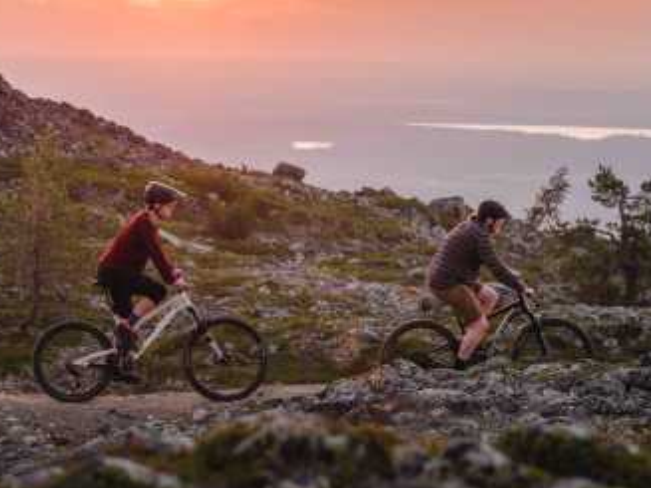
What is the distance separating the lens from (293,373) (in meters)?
28.2

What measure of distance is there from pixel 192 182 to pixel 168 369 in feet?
109

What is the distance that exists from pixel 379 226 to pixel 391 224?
2.28 m

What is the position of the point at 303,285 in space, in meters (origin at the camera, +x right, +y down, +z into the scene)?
(-0.72, 1.35, 38.38)

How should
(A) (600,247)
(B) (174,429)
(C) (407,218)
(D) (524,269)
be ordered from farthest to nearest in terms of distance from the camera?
(C) (407,218) > (D) (524,269) > (A) (600,247) > (B) (174,429)

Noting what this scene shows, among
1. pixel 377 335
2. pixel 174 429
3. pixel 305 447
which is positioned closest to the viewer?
pixel 305 447

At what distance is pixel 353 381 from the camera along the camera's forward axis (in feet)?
71.2

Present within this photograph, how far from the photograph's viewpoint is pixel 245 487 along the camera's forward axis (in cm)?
974

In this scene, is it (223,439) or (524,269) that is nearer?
(223,439)

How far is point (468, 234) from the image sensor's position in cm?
2100

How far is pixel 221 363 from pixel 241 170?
51.1 meters

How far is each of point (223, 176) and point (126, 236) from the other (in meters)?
41.1

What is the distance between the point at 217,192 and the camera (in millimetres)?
58557

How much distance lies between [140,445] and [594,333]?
23517mm

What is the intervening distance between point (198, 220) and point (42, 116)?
2221 cm

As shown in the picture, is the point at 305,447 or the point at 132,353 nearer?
the point at 305,447

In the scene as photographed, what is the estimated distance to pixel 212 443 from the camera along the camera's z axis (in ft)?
34.4

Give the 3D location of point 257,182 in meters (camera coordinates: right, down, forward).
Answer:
(-3.93, -3.58, 67.74)

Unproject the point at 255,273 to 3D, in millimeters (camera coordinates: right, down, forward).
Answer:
(-2406, 1020, 40450)

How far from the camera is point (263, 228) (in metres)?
54.7

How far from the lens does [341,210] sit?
207ft

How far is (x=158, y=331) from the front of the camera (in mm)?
20450

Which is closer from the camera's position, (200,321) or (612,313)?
(200,321)
